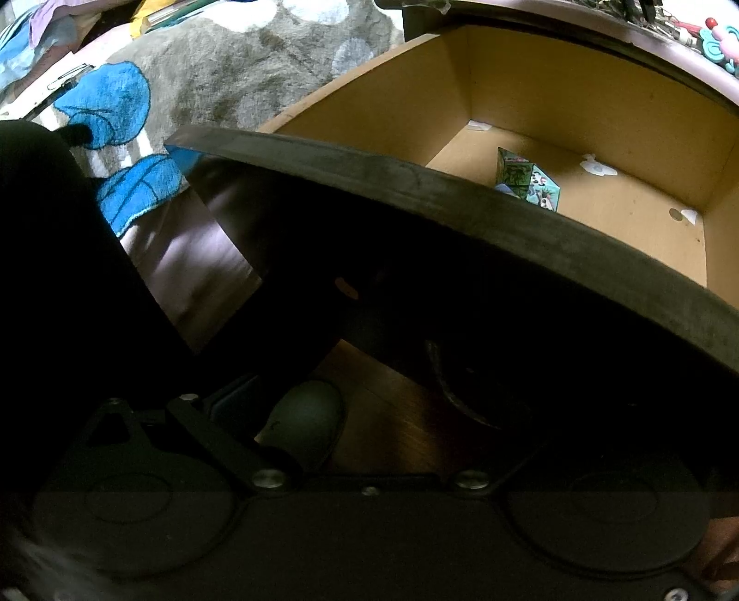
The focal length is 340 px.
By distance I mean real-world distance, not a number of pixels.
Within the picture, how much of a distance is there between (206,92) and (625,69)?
0.397 metres

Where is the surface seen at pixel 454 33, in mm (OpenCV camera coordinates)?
(89, -282, 278)

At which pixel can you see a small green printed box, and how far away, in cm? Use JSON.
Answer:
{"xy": [527, 178], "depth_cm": 25.6}

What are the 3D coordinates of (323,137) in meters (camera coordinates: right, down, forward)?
(-0.034, -0.118, 0.232)

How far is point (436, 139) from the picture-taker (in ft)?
1.181

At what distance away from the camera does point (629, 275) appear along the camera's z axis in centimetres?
6.5

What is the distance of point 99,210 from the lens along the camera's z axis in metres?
0.216

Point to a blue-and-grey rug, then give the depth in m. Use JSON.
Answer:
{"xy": [139, 107], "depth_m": 0.205}

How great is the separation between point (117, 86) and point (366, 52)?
0.953 feet

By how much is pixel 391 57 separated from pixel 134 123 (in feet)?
0.735

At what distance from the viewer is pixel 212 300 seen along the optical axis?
313mm

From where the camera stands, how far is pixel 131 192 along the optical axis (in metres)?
0.223

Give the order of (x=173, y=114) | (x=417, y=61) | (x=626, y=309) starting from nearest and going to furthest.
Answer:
1. (x=626, y=309)
2. (x=173, y=114)
3. (x=417, y=61)

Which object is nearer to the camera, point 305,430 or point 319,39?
point 319,39

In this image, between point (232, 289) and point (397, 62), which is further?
point (232, 289)

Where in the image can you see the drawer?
(647, 116)

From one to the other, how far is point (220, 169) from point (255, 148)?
30mm

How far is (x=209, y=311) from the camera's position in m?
0.314

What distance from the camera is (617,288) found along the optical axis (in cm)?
6.5

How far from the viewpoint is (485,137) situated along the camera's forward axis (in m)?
0.382
